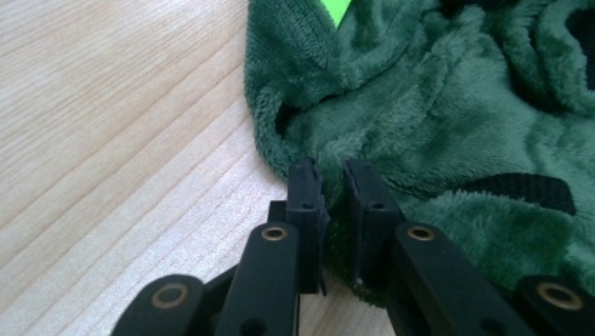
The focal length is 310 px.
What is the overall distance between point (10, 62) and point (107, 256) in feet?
0.284

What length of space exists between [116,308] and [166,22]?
0.113 meters

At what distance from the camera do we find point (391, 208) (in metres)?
0.071

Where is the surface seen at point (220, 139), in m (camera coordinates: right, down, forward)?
(-0.029, -0.011, 0.118)

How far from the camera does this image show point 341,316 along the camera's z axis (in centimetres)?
10.2

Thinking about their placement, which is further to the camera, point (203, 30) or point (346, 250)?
point (203, 30)

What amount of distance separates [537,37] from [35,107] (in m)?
0.180

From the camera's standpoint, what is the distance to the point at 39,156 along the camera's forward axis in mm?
109

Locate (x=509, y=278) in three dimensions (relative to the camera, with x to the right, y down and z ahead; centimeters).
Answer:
(5.1, 2.7, 7.4)

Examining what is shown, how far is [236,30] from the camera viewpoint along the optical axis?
13.5 centimetres

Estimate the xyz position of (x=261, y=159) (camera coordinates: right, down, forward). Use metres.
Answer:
(-0.013, -0.003, 0.111)

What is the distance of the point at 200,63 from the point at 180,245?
0.240 feet

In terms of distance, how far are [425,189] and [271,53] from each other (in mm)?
65

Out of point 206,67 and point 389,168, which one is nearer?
point 389,168

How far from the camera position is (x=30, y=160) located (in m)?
0.108

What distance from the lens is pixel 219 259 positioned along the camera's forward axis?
4.10 inches

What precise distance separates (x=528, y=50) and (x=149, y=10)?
0.484ft

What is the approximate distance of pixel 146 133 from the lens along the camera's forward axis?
0.380 ft

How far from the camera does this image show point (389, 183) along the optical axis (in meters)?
0.094

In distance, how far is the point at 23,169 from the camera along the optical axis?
107 mm

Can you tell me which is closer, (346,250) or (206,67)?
(346,250)
